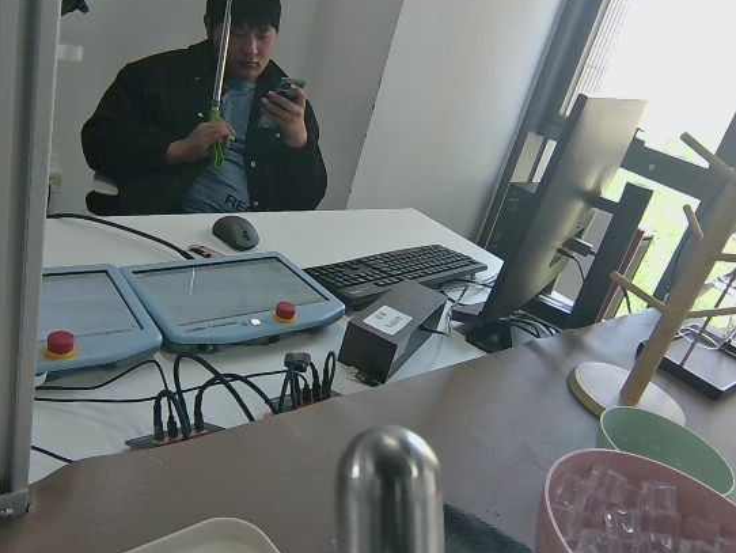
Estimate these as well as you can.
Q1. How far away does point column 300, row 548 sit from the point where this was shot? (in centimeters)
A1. Looks like 47.6 cm.

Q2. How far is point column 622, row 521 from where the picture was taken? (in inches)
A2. Point column 622, row 521 sits about 20.1 in away.

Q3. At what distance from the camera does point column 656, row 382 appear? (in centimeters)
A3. The camera is 91.4 cm from point column 656, row 382.

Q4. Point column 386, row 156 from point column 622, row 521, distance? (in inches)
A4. About 78.2 in, straight-line.

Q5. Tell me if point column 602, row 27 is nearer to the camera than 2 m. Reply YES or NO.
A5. NO

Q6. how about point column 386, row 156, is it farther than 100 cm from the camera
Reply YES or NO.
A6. YES

